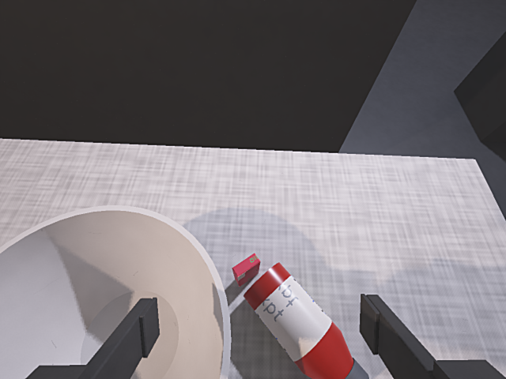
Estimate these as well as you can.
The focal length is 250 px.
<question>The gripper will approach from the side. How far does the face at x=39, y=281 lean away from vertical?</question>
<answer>29 degrees</answer>
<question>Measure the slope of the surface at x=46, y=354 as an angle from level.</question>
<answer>54 degrees</answer>
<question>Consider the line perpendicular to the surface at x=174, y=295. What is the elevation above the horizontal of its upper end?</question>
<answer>37 degrees</answer>
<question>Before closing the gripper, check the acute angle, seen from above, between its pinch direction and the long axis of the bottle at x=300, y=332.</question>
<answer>50 degrees</answer>
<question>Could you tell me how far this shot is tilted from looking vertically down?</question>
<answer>29 degrees</answer>
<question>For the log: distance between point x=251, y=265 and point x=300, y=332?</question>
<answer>0.06 metres</answer>
